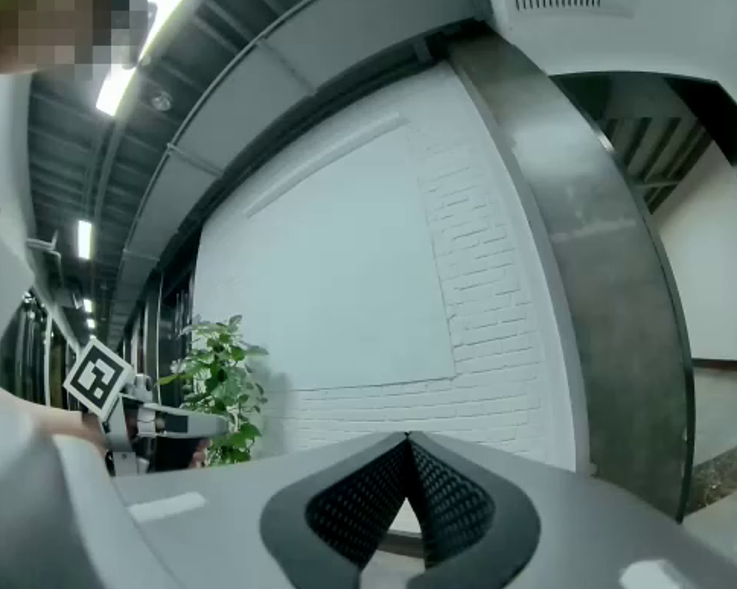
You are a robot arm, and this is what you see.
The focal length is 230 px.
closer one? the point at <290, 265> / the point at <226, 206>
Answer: Pretty sure it's the point at <290, 265>.
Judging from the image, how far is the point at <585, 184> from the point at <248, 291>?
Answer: The distance is about 2.22m.
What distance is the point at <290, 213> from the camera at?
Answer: Around 1.78m.
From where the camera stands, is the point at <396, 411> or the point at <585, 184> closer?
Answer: The point at <585, 184> is the nearer one.
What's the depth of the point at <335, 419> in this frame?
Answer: Depth: 1.19m.
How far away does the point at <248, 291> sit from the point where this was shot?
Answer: Around 1.87m.
